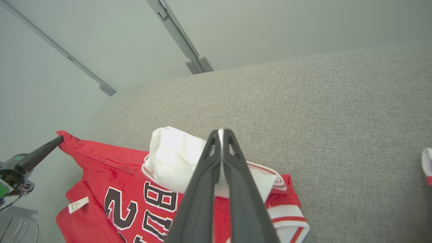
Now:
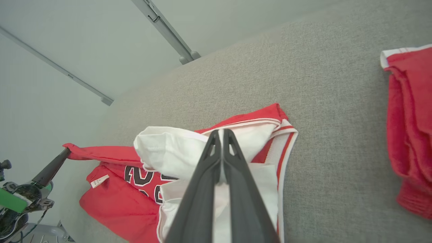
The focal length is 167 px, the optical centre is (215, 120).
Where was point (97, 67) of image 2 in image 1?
[99, 55]
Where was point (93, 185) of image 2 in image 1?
[71, 210]
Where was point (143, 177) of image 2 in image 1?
[123, 216]
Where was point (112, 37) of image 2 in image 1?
[117, 28]
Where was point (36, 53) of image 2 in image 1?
[37, 30]
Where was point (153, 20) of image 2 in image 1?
[162, 18]
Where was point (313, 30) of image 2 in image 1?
[342, 84]
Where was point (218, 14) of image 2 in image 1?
[233, 23]
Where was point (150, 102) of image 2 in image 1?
[146, 116]
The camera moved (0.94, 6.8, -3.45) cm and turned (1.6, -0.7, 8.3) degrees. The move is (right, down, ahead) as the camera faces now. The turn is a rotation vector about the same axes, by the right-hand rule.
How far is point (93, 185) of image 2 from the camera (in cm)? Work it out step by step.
In image 1: (71, 210)
Lens distortion: too large to triangulate
Depth ≈ 29.4 cm
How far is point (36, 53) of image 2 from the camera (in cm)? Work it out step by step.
In image 1: (37, 30)
Lens distortion: too large to triangulate
Depth ≈ 96.6 cm
